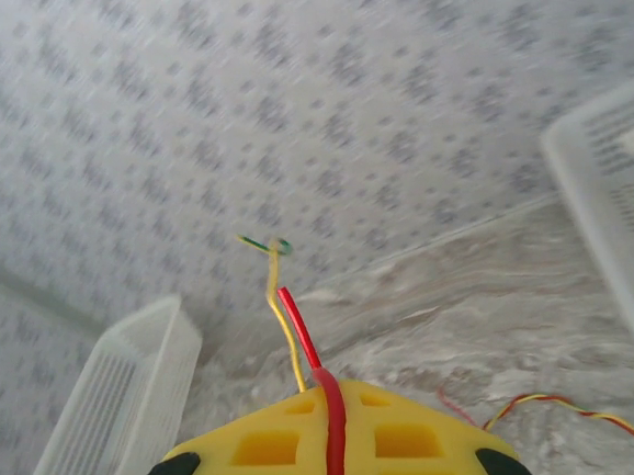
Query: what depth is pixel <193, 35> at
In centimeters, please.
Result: 48 cm
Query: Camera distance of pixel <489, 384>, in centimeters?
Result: 46 cm
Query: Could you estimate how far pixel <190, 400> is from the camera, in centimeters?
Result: 77 cm
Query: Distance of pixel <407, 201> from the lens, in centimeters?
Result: 62 cm
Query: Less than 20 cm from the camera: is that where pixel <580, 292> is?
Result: no
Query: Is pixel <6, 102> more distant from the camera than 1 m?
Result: no
